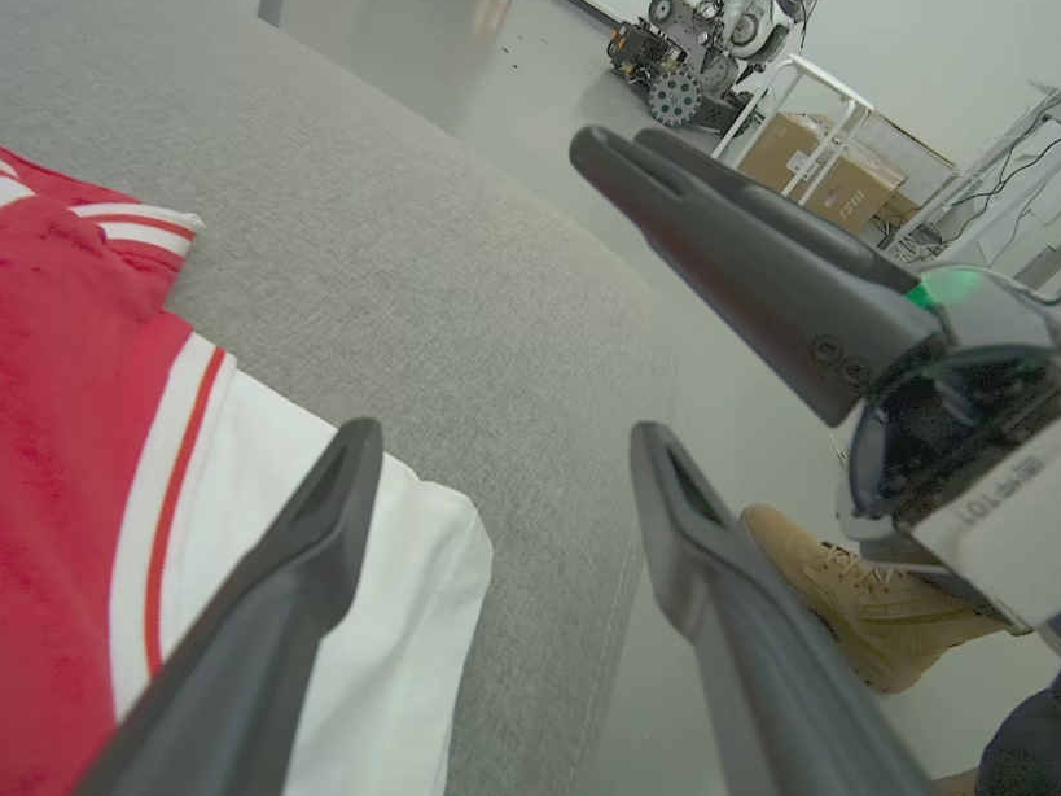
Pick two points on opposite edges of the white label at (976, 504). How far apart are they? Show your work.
Physical size ≈ 2.6 cm
Edges: (933, 552), (1050, 424)
Apparent size = √((1050 − 933)² + (552 − 424)²) = 173 px
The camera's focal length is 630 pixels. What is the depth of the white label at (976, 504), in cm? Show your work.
Distance from the camera = focal length × physical size ÷ apparent size = 630 × 2.6 ÷ 173 = 9.5 cm
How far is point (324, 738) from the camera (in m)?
0.15
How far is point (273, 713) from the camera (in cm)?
6.8
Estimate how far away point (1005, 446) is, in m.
0.10
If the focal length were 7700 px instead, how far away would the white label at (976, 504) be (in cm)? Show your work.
Distance from the camera = focal length × physical size ÷ apparent size = 7700 × 2.6 ÷ 173 = 115.7 cm
